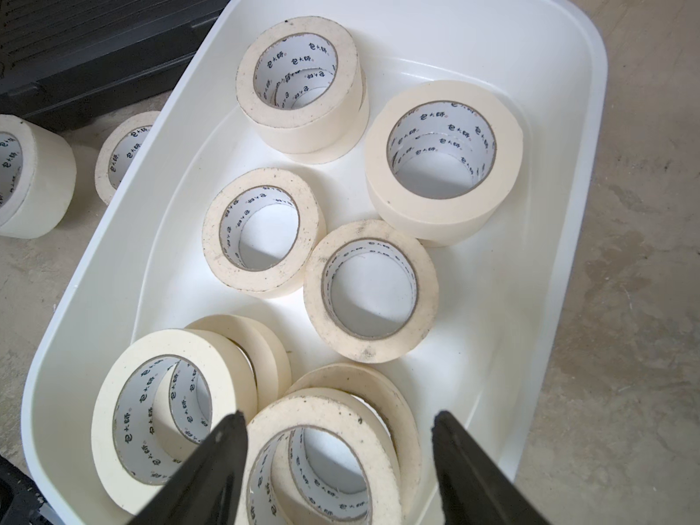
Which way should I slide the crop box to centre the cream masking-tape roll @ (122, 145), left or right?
left
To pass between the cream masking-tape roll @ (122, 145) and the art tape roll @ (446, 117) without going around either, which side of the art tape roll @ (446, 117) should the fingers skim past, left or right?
left
